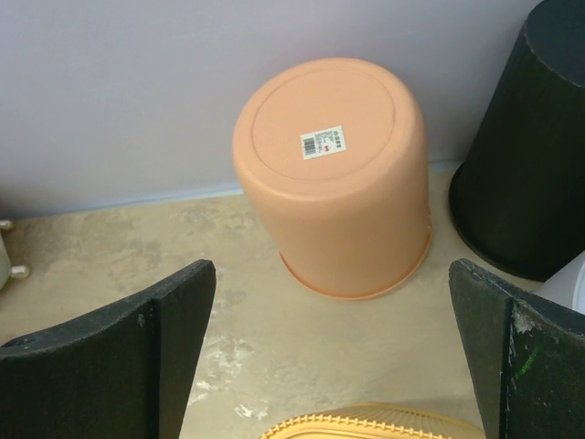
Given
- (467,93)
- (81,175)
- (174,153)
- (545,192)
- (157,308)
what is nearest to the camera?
(157,308)

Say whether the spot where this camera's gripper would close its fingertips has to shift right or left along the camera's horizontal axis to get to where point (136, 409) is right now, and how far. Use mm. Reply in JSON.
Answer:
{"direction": "left", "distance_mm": 50}

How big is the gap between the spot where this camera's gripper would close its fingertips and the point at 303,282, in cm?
42.7

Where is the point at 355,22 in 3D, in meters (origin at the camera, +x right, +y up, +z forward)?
(0.071, 0.221, 0.438)

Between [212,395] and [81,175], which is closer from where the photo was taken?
[212,395]

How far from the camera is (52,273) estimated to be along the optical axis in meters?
0.73

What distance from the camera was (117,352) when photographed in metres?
0.09

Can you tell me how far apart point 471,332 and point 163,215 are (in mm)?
669

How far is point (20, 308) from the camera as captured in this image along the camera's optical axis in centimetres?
71.2

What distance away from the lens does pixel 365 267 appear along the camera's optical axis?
471 mm

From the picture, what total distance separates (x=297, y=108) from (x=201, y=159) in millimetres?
283

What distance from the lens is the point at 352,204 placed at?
362 mm

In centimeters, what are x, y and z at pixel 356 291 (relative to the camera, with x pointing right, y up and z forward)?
(9.0, -10.0, 54.2)

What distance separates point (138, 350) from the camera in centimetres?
9.4

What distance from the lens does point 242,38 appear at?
467 millimetres

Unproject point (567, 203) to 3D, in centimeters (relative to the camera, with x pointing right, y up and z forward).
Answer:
(28.7, 1.7, 38.2)

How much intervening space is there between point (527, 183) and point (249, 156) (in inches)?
11.61

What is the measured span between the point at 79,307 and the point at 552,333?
29.00 inches

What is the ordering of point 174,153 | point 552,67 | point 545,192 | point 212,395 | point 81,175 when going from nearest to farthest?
point 552,67 → point 545,192 → point 212,395 → point 174,153 → point 81,175

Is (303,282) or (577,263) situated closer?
(577,263)

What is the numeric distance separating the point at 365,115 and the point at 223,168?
0.34 meters

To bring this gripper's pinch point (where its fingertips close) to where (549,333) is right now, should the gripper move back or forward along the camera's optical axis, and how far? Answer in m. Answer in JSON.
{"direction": "back", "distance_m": 0.072}

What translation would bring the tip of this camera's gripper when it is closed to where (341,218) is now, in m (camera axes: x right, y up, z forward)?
(0.032, 0.019, 0.226)

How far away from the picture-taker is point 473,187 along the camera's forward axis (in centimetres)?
49.5

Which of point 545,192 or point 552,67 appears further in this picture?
point 545,192

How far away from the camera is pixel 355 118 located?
0.39 meters

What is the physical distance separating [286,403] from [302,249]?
0.22 meters
